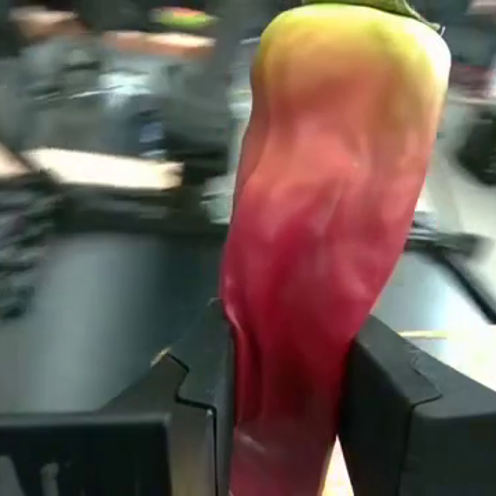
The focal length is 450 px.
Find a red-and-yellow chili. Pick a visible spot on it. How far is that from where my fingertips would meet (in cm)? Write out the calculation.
Where the fingertips would meet: pixel (290, 322), depth ≈ 10.9 cm
Red-and-yellow chili: pixel (325, 207), depth ≈ 8.0 cm
Forward = object depth − fingertip depth = 8.0 − 10.9 = -2.9 cm
Right of the fingertips ≈ 0.4 cm
Down from the fingertips ≈ -2.5 cm
Straight-line distance = √(forward² + right² + down²) = √((-2.9)² + 0.4² + (-2.5)²) = 3.8 cm
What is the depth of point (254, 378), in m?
0.090
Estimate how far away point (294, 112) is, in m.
0.080
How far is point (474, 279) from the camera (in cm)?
59.0
